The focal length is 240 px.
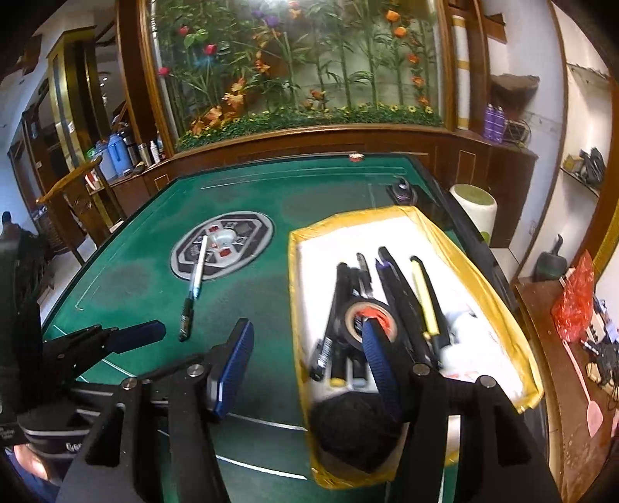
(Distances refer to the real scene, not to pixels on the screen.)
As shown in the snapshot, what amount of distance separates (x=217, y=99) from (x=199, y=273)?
4.371ft

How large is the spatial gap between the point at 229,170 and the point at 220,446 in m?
0.73

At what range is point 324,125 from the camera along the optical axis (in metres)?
1.16

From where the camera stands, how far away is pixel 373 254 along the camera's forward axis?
0.977 ft

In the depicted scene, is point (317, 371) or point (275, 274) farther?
point (275, 274)

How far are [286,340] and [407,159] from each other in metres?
0.60

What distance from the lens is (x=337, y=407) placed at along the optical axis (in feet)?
0.46

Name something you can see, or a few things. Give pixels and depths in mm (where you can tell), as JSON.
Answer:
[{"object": "white stool", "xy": [474, 204], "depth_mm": 866}, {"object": "round grey emblem", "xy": [222, 243], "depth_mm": 376}, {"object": "yellow-rimmed tray", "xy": [295, 271]}, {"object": "black tape roll", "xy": [341, 327], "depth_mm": 193}, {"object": "red bag", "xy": [572, 302]}, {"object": "yellow pen", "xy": [423, 298], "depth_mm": 216}]

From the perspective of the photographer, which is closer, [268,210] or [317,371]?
[317,371]

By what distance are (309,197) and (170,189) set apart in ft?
1.75

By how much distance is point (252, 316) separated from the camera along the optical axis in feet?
0.85

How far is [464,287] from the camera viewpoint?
21.5cm

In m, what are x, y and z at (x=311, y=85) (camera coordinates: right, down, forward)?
(0.016, -0.976, 1.064)

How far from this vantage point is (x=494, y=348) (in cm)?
14.9

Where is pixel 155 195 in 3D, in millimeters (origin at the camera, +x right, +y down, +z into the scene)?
(-498, -212, 639)

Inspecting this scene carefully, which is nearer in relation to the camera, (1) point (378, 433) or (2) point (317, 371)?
(1) point (378, 433)

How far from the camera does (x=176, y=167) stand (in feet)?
4.38

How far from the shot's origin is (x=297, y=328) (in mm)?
203
